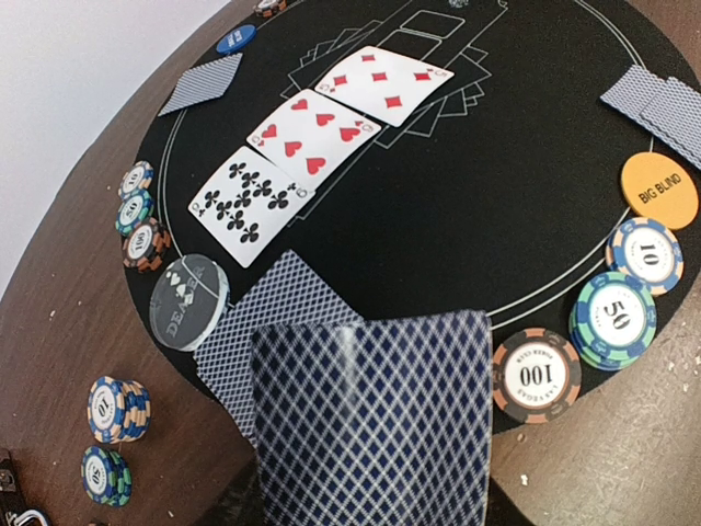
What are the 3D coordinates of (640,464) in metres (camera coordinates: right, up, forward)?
(0.123, -0.084, 0.115)

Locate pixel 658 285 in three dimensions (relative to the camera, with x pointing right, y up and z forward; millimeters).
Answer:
(138, -5, 132)

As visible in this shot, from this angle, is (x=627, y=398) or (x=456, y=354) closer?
(x=456, y=354)

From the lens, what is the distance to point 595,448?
0.411 ft

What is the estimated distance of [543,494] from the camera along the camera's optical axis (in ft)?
0.41

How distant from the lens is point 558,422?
13.5cm

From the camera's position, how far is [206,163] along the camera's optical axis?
259mm

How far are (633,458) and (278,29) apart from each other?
0.44 m

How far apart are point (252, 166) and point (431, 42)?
16.4 centimetres

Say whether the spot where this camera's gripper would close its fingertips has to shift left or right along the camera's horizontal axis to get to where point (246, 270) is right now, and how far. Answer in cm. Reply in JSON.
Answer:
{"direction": "left", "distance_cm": 6.7}

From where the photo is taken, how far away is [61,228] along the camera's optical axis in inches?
12.60

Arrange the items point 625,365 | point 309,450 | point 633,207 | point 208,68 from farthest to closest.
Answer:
point 208,68 → point 633,207 → point 625,365 → point 309,450

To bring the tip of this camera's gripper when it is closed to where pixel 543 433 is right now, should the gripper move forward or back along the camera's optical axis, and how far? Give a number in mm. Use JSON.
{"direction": "forward", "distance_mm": 42}

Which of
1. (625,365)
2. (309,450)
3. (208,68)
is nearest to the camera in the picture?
(309,450)

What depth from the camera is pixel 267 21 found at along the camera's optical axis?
13.03 inches

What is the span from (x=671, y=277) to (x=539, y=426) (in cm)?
9.4

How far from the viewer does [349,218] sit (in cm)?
20.0

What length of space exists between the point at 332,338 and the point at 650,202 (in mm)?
184

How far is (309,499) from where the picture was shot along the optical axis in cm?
5.8

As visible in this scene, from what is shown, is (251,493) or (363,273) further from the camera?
(363,273)

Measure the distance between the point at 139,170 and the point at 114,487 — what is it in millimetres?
256

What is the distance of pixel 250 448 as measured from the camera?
0.563 ft

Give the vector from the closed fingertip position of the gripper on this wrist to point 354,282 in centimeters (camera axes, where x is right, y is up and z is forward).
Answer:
(-0.4, 4.9, 9.2)

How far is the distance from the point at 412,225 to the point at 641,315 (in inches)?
4.74

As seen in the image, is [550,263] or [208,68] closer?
[550,263]

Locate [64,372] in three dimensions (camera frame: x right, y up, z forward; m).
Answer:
(-0.255, -0.084, 0.239)

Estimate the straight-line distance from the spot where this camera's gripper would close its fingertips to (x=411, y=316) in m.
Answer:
0.09
